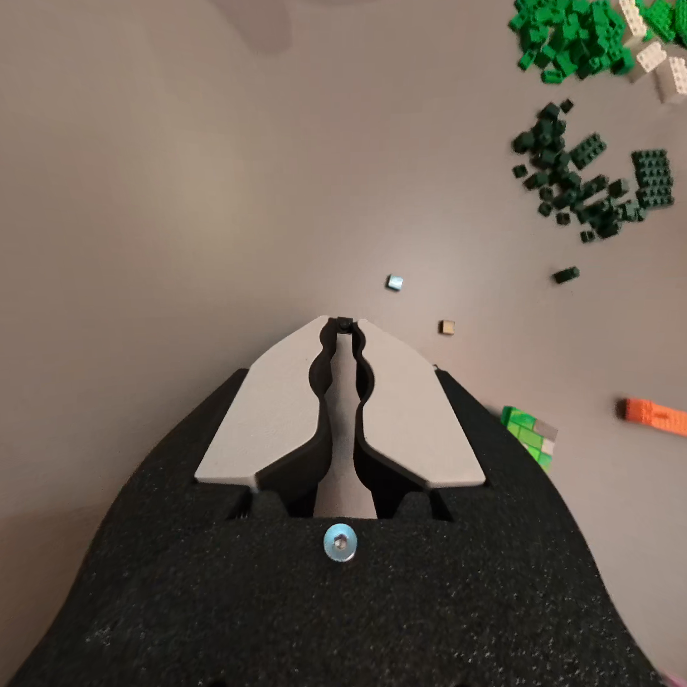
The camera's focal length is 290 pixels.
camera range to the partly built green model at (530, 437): 15.9 cm.
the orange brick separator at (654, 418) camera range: 19.0 cm.
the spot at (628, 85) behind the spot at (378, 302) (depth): 7.2 cm.
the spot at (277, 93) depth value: 16.9 cm.
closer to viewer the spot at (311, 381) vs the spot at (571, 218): The spot at (311, 381).
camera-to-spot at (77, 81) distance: 14.5 cm.
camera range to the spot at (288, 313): 15.4 cm.
